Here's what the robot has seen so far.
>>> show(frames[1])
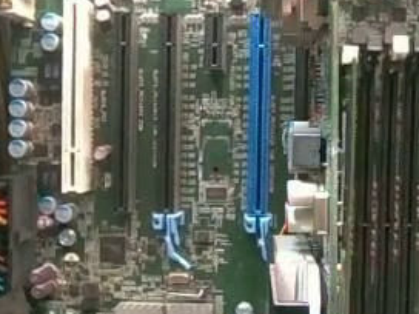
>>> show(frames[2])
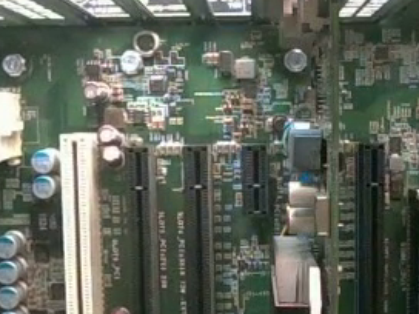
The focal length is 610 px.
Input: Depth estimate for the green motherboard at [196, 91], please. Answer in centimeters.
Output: 21.9 cm
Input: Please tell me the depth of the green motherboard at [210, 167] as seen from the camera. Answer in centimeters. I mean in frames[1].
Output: 28.1 cm
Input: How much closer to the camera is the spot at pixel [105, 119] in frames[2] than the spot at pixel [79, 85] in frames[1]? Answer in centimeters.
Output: 5.4 cm
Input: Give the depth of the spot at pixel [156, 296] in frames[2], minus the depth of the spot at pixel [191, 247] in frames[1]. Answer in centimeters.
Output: -5.9 cm
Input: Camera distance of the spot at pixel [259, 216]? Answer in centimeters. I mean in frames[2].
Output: 21.7 cm
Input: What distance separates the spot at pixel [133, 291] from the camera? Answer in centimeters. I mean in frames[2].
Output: 22.3 cm
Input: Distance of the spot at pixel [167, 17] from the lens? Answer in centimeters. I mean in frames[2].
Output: 21.3 cm
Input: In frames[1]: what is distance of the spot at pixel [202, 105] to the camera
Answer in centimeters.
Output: 28.0 cm
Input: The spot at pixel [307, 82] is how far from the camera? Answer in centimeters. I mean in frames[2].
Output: 21.6 cm
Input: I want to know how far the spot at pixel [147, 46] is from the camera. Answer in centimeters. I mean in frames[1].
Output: 28.2 cm
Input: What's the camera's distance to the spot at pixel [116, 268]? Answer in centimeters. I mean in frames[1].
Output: 28.6 cm
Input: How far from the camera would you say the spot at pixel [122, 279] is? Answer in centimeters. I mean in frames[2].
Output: 22.4 cm
